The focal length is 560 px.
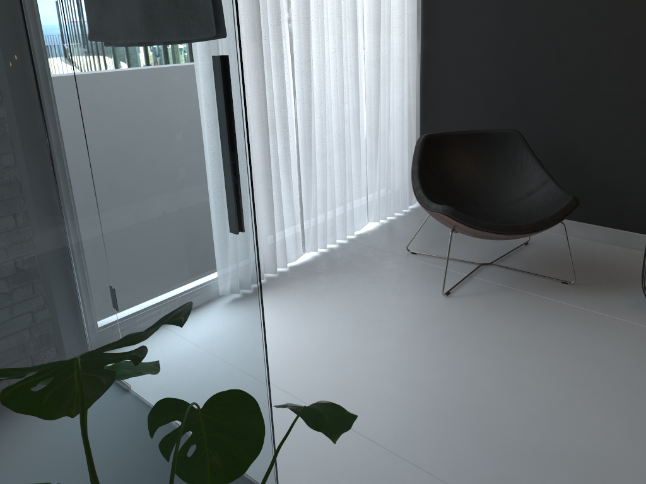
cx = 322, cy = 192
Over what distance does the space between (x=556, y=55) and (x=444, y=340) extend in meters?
1.84

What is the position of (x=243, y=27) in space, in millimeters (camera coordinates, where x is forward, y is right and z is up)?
(2642, -375, 783)

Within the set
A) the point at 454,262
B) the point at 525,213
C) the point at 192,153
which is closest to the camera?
the point at 192,153

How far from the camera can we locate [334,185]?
3.33 metres

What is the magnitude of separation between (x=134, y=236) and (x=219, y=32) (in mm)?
469

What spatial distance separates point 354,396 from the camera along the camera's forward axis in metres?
2.07

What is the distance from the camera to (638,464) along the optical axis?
1699 millimetres

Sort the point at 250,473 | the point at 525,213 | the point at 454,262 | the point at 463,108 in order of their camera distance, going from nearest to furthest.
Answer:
the point at 250,473 < the point at 525,213 < the point at 454,262 < the point at 463,108

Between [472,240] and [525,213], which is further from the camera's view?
[472,240]

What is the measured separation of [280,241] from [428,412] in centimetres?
138

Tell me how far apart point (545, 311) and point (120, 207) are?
6.98 ft

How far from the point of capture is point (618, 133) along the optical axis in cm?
310

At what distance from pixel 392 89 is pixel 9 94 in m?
2.91

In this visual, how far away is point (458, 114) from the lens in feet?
12.2

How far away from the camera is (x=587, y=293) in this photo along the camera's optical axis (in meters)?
2.73

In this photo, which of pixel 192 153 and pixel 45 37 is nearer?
pixel 45 37

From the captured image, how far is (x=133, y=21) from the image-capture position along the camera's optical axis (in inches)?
41.6

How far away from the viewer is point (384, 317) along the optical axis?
2591 mm

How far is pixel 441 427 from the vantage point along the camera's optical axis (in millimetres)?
1888

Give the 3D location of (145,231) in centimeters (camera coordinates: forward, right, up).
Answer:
(115, -37, -8)

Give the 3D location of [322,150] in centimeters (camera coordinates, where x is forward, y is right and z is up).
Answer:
(320, 0, 24)

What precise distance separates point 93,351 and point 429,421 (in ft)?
5.27

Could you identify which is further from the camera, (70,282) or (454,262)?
(454,262)
